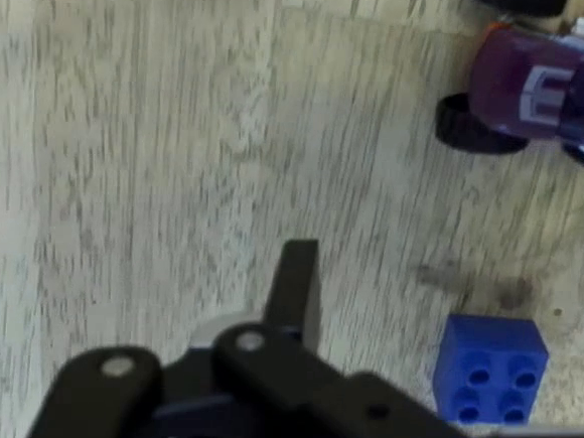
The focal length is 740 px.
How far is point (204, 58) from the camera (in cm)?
21.0
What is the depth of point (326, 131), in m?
0.22
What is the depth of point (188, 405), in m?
0.11
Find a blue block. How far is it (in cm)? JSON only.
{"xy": [491, 362], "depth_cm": 24.4}
